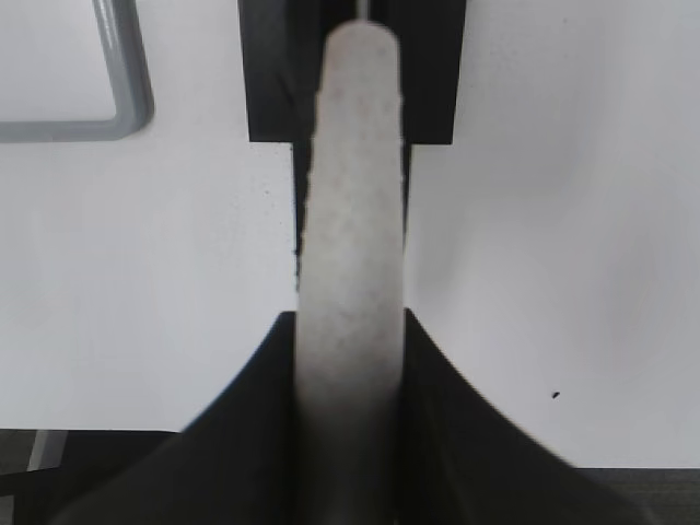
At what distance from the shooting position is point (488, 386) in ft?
0.903

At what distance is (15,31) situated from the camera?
0.619 feet

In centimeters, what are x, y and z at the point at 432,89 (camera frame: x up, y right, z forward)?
(5.6, 3.0, 19.8)

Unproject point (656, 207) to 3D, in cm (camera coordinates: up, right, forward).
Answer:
(1.5, 12.7, 22.5)

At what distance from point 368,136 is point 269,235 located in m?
0.133

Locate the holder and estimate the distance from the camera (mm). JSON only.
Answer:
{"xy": [269, 77], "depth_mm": 197}

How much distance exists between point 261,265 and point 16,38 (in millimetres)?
123

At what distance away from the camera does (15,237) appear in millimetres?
234

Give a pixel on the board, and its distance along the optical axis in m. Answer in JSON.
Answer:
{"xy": [121, 108], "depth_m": 0.201}

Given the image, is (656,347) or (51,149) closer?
(51,149)

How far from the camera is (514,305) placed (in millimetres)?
250

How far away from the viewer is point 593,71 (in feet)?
0.652

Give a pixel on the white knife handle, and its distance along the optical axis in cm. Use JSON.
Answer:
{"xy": [352, 196], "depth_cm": 10.2}

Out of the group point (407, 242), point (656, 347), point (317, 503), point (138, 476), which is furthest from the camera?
point (656, 347)

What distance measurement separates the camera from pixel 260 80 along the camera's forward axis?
0.197 metres

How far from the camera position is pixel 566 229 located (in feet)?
0.757

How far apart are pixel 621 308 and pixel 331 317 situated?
203mm

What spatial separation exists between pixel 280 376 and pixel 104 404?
23.3 cm

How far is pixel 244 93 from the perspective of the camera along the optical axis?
0.668ft

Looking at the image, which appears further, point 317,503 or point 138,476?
point 317,503
